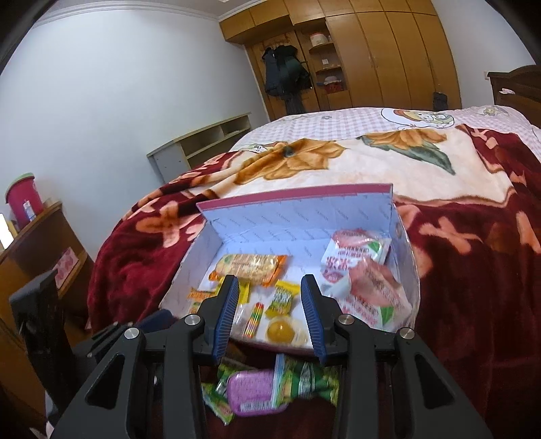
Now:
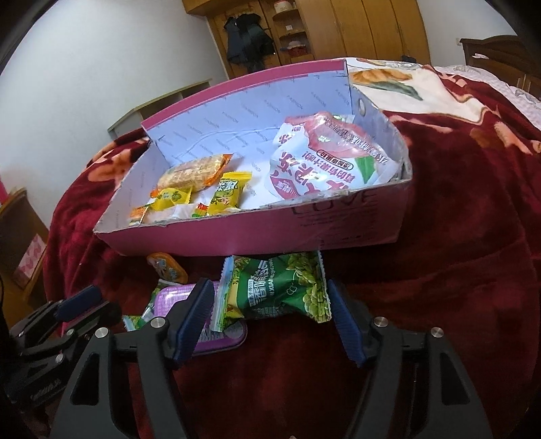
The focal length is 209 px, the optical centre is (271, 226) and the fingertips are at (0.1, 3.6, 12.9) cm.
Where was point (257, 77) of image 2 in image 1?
[312, 190]
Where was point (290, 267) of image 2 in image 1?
[325, 376]
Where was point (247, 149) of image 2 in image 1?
[295, 245]
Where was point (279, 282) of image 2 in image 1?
[318, 385]
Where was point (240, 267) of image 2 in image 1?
[291, 369]
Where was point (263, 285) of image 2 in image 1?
[309, 386]
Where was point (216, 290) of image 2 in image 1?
[272, 378]
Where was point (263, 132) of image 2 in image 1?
[311, 232]
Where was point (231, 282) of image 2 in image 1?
[284, 377]
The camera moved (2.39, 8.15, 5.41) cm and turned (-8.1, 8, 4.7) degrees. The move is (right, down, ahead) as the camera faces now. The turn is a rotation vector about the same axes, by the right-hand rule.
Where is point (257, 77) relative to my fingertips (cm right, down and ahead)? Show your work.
Match in image 1: (312, 190)
Lens distortion: too large to triangulate
Depth by eye ≈ 18.1 cm
Right of the camera ≈ -1.5 cm
Down from the camera ≈ -16.1 cm
Offset = (right, down, depth) − fingertips = (-1.5, -16.1, 18.1) − (0.1, 3.6, 12.9) = (-1.6, -19.7, 5.2) cm
Between the fingers? no
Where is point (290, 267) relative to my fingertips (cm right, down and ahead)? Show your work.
Match in image 1: (325, 376)
Lens distortion: too large to triangulate
Depth by eye ≈ 11.9 cm
Right of the camera = (x − centre x) × depth / focal length = (290 − 271) × 11.9 / 209 = 1.1 cm
Down from the camera = (y − centre y) × depth / focal length = (267 − 226) × 11.9 / 209 = 2.3 cm
Offset = (right, down, depth) − fingertips = (1.1, 2.3, 11.9) − (0.1, 3.6, 12.9) = (1.0, -1.3, -1.0) cm
Between the fingers? maybe
